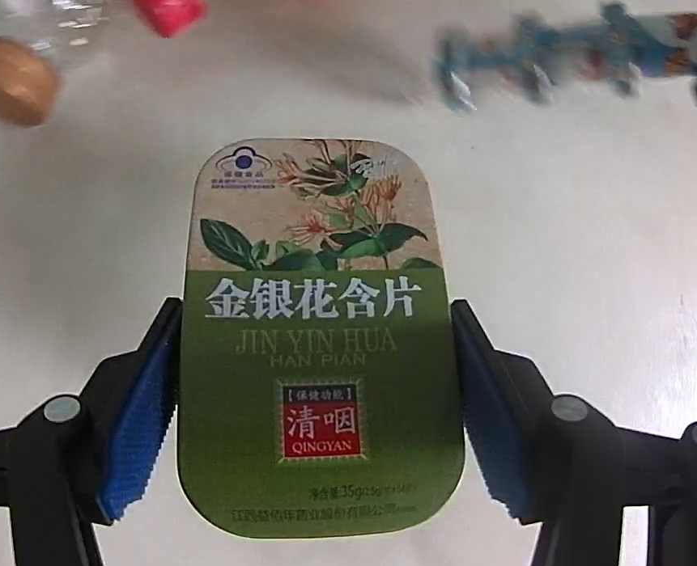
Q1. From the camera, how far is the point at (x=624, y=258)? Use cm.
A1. Roughly 18.0 cm.

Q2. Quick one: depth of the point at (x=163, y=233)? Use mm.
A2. Roughly 172 mm from the viewpoint.

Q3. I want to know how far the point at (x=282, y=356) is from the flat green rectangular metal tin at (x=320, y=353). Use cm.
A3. It's about 0.8 cm.

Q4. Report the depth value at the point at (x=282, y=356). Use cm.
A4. Roughly 10.1 cm from the viewpoint.

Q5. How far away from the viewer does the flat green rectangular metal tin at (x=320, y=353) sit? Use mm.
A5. Around 102 mm.

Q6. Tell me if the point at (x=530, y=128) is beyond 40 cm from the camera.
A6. nope

